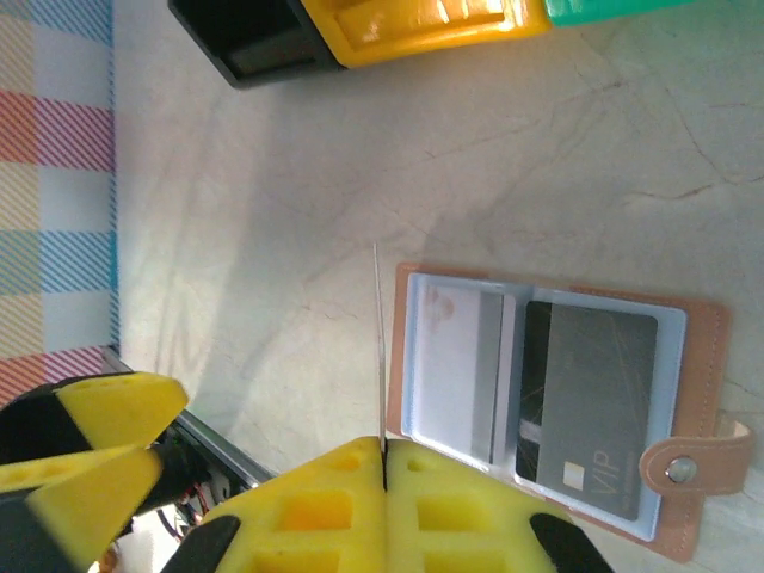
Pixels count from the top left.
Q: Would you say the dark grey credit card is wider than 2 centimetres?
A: yes
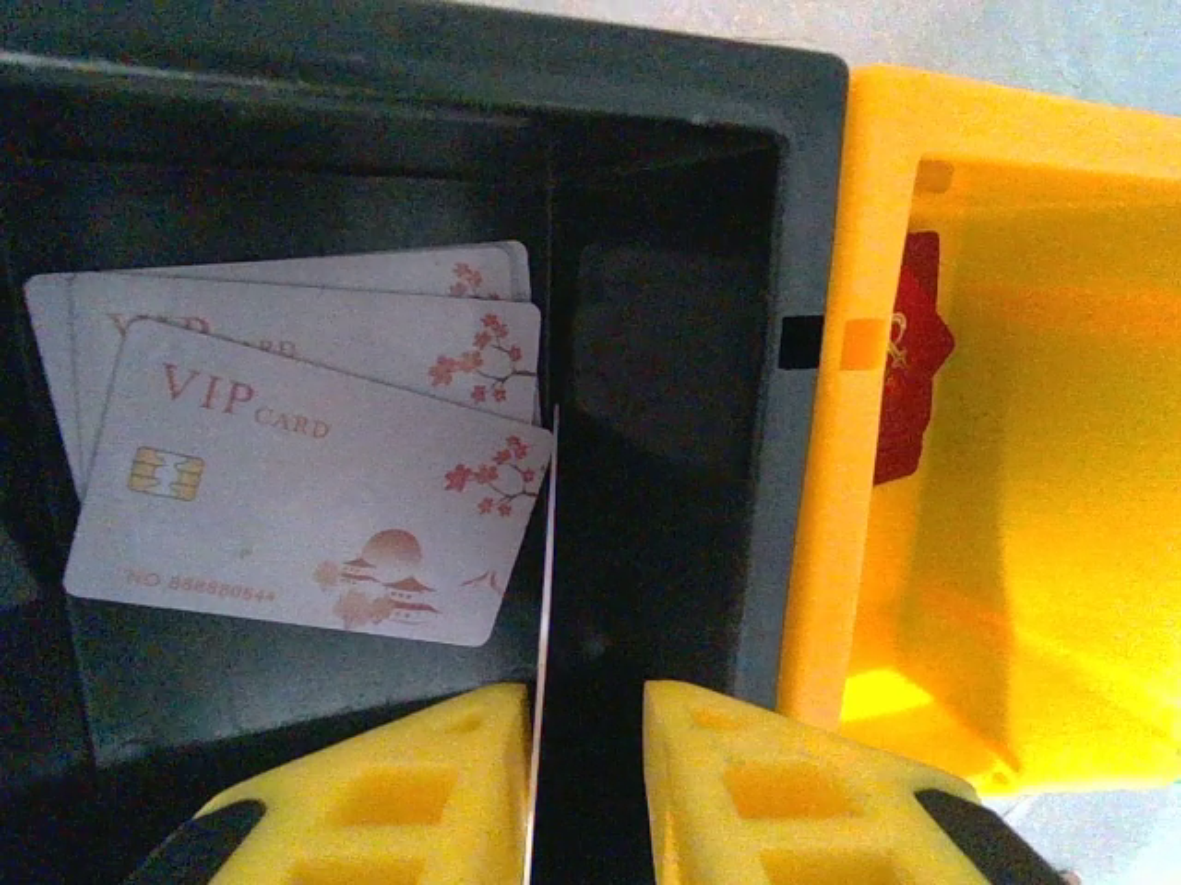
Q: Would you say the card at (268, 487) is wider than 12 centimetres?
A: no
